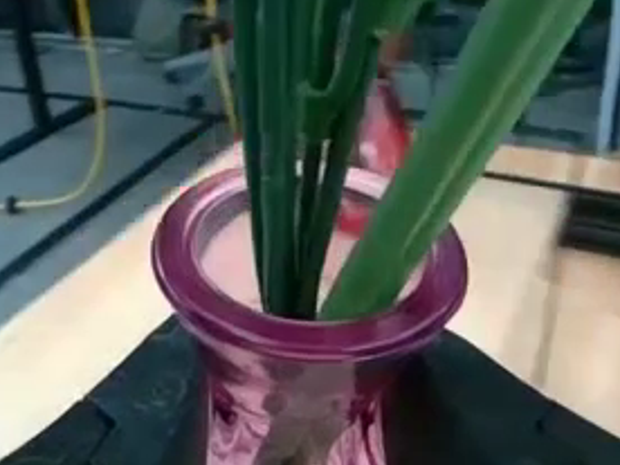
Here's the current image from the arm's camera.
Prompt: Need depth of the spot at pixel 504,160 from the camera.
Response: Close to 746 mm.

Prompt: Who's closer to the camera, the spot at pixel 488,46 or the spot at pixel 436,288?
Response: The spot at pixel 488,46 is closer.

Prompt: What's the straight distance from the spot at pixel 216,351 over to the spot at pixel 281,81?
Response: Just about 34 mm.

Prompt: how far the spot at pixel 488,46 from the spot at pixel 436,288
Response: Around 32 mm, point to point.

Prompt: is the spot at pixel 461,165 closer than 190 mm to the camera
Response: yes

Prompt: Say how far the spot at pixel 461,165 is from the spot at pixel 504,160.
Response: Best guess: 691 mm.

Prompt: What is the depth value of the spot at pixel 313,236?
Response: About 95 mm.

